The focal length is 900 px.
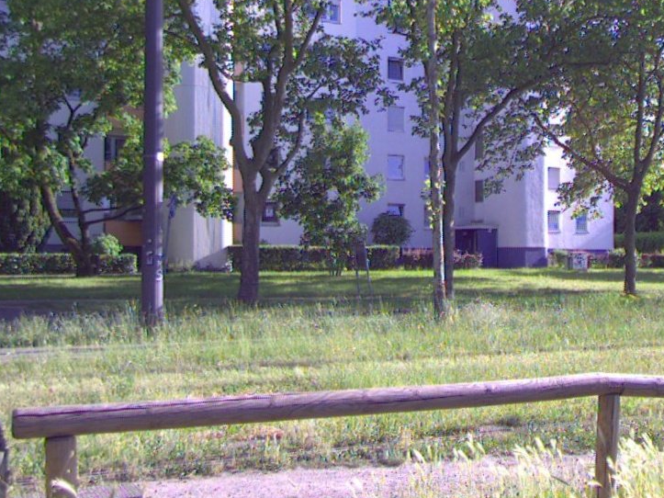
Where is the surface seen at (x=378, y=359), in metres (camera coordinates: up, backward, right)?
(-1.29, -11.00, 0.59)

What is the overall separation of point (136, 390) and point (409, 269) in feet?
103

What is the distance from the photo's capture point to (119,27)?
2427 cm

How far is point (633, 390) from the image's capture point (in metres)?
8.47

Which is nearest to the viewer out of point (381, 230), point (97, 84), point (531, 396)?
point (531, 396)

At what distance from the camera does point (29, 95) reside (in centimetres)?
2218

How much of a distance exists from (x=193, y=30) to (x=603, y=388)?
16.3m

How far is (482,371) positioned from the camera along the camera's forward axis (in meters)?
9.43

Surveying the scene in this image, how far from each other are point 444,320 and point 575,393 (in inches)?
307

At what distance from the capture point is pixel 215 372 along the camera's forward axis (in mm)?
9846

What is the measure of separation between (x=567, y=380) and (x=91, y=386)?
15.0 feet

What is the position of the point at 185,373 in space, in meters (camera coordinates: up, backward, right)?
(-1.29, -9.97, -1.56)

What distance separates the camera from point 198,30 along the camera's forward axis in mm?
22599

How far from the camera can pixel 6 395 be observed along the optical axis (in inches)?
322

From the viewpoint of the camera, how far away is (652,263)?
165 feet

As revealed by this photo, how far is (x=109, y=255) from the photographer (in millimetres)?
39779

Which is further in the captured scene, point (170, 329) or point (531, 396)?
point (170, 329)

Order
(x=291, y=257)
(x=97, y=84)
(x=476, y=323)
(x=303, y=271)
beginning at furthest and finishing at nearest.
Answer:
(x=291, y=257)
(x=303, y=271)
(x=97, y=84)
(x=476, y=323)

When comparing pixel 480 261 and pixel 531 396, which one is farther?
pixel 480 261

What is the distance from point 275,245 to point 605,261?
1918 cm

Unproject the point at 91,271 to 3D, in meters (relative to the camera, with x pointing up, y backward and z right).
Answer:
(-0.77, -32.90, -8.42)

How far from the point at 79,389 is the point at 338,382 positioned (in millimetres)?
2399
